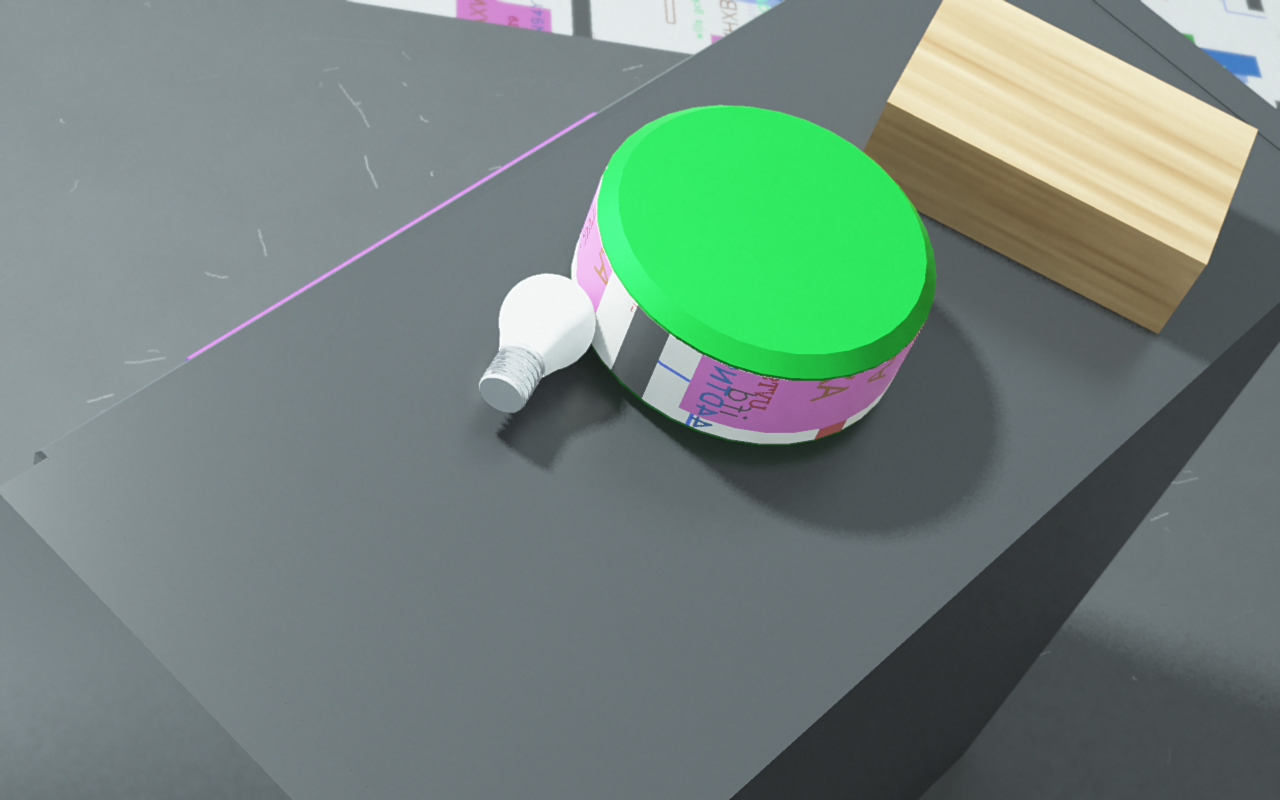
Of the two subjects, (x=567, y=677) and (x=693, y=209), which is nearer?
(x=567, y=677)

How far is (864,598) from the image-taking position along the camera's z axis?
54.5cm

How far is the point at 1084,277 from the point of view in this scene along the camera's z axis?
0.619m

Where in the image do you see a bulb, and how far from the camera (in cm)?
(537, 338), 54.2 cm

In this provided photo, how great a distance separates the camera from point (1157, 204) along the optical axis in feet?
1.997

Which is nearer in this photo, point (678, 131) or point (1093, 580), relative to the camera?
point (678, 131)

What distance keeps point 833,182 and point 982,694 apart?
283mm

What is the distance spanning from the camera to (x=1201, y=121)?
633mm

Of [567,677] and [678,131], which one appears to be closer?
[567,677]

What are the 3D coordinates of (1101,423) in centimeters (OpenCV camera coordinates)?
(11.8, 0.6, 59.8)

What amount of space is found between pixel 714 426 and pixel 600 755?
91 mm

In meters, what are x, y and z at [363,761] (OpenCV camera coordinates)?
(-0.057, 0.075, 0.487)

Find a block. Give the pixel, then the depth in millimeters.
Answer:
[1061,157], 610 millimeters

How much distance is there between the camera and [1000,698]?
2.862 feet

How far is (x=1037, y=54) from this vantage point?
63.2 cm

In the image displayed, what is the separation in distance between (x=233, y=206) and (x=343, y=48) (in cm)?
11.3

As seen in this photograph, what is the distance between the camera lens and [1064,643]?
3.205 feet

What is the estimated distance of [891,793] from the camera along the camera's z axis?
2.632ft

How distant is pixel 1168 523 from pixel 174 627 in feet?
2.071
